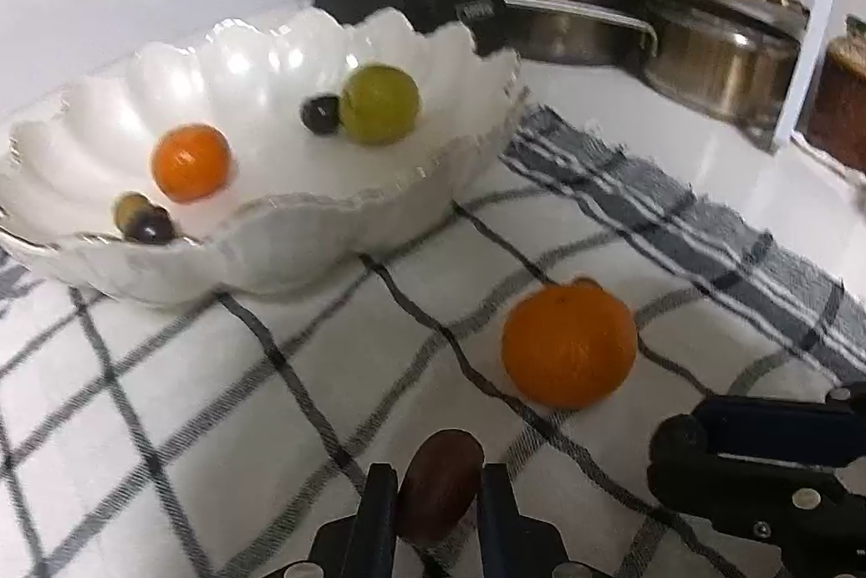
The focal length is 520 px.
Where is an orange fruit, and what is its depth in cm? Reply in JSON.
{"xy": [569, 340], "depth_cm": 15.9}
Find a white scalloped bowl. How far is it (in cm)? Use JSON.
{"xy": [305, 200], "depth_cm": 13.9}
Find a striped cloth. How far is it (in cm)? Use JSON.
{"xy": [22, 460], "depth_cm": 15.3}
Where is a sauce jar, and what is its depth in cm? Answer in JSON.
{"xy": [848, 132], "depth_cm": 32.4}
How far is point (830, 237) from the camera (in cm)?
27.3
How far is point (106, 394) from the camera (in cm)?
17.7
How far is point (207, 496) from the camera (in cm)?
15.3
